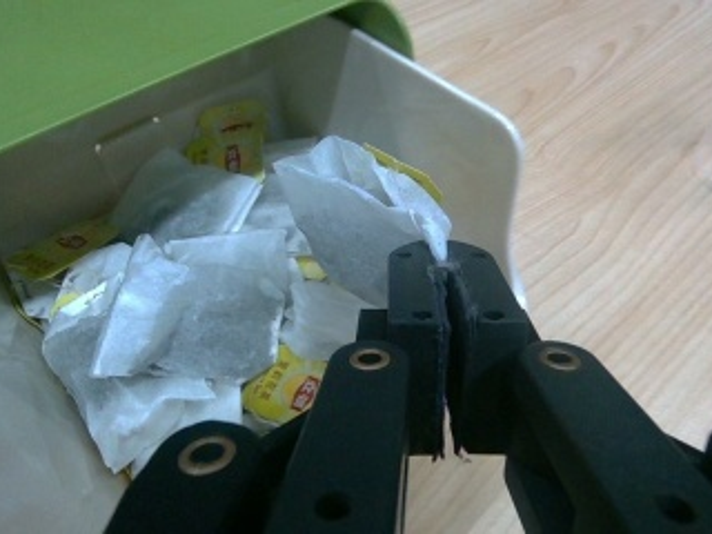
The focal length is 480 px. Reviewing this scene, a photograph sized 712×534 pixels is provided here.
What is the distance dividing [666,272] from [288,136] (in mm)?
195

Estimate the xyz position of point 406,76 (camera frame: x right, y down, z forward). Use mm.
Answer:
(15, -55, 139)

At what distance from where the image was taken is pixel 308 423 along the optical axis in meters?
0.061

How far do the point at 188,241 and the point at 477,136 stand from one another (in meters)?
0.097

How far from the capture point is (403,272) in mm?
97

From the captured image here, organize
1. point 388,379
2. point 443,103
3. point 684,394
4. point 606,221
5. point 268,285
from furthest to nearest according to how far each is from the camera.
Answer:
point 606,221, point 684,394, point 268,285, point 443,103, point 388,379

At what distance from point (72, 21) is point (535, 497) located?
0.165 m

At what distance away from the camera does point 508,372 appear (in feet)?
0.259

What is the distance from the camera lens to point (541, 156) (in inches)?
10.96

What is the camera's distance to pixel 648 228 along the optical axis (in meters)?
0.244

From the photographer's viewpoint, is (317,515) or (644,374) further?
(644,374)

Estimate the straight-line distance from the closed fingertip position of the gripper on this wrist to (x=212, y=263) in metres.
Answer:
0.079

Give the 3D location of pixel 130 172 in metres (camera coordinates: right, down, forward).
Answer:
(-0.087, -0.037, 0.194)

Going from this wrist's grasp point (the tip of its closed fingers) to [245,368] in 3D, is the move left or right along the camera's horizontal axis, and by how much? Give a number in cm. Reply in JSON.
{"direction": "left", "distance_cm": 5.3}

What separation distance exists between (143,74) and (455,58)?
269 mm

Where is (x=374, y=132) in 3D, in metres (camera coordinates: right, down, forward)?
(0.007, -0.047, 0.168)

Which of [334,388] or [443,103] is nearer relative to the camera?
[334,388]

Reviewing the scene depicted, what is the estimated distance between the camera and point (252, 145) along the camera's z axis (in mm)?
201

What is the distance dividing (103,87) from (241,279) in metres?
0.065

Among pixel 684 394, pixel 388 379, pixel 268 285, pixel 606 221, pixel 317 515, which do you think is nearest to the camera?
pixel 317 515

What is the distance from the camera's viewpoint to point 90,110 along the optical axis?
0.118 metres

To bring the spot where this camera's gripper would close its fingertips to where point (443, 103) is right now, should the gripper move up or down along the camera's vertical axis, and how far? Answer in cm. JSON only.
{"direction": "up", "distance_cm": 5.3}

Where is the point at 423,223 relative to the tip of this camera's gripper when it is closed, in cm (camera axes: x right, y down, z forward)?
(-0.2, -1.8, 0.0)

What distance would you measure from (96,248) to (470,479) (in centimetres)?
16.1

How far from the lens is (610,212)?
0.824 feet

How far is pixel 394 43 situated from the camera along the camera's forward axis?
14.0 cm

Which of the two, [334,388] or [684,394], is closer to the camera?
[334,388]
